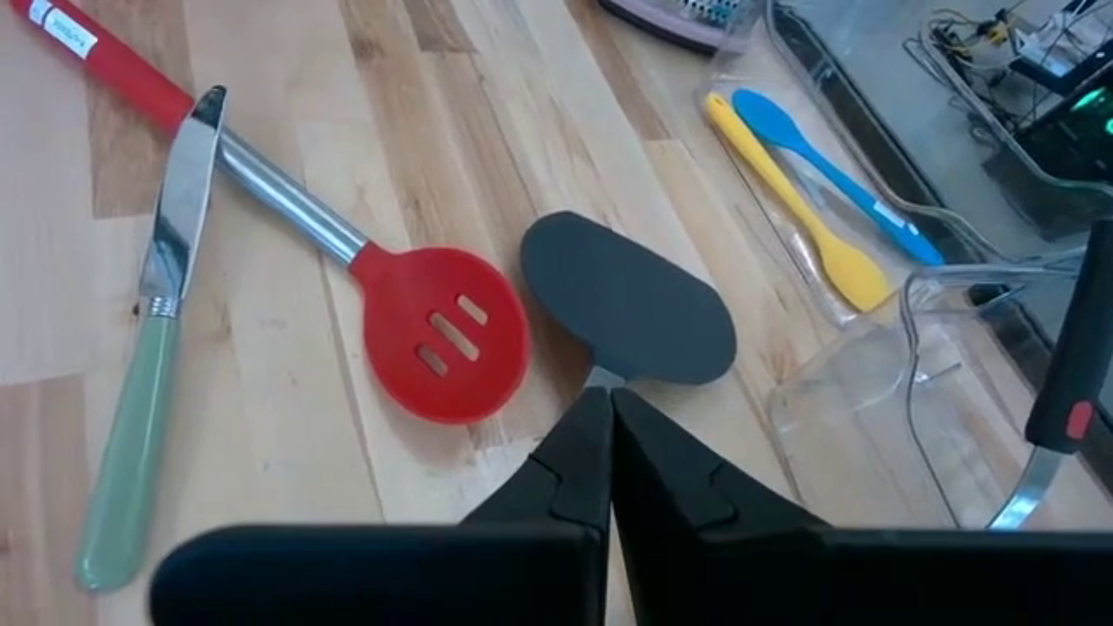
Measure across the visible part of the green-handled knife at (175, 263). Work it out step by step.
Actual size ≈ 22.3 cm
Edge pixels: (102, 590), (216, 86)
Size in pixels = √((216 − 102)² + (590 − 86)²) = 517 px
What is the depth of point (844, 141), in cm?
48.4
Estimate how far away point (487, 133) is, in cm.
35.3
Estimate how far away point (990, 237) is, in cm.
45.7
